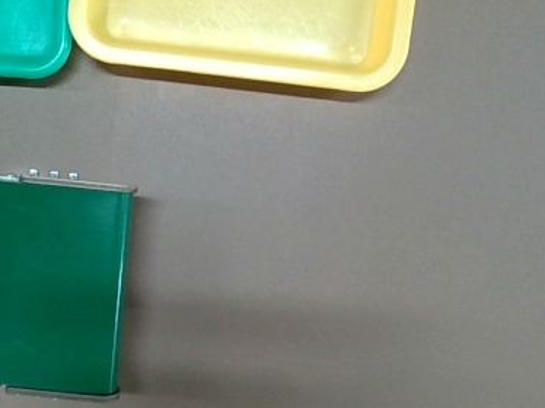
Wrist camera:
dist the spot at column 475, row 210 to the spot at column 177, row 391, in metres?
They're about 0.295m apart.
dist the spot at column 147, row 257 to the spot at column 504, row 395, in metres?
They're about 0.330m apart.
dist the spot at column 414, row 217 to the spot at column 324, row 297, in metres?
They're about 0.101m apart.
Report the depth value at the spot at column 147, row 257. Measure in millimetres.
463mm.
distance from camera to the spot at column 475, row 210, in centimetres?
I'd say 49.4cm.
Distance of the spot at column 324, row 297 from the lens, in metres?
0.481m from the camera.
